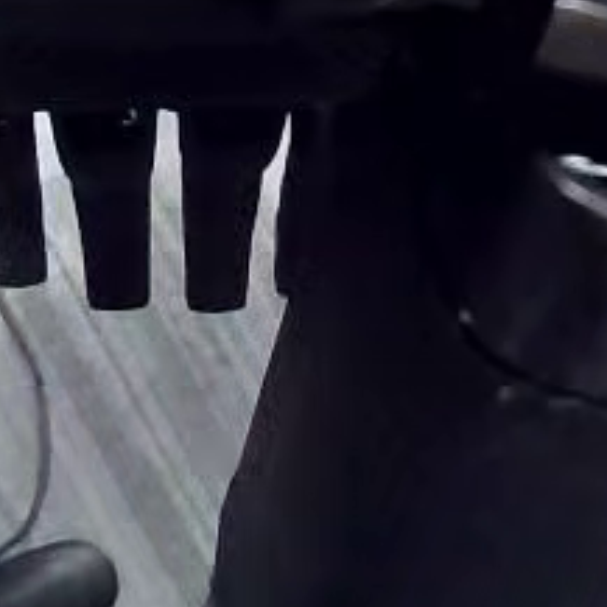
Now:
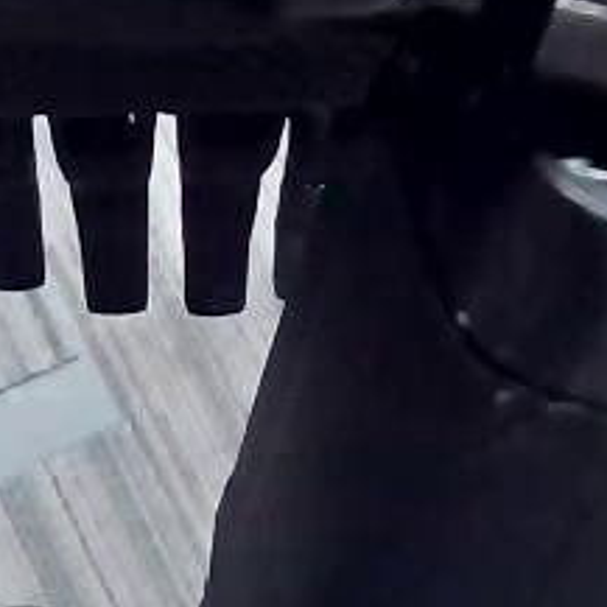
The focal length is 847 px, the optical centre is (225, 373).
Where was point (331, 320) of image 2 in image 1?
on the gripper
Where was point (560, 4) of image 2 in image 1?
on the gripper
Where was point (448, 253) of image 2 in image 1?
on the gripper
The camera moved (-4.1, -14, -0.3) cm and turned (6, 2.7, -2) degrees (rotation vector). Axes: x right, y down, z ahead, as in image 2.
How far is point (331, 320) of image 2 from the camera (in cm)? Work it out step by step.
Same point in image 1: it moves with the camera, so can't triangulate
Estimated depth: about 7.1 cm
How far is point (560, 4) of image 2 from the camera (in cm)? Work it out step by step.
Same point in image 1: it moves with the camera, so can't triangulate
Estimated depth: about 5.0 cm
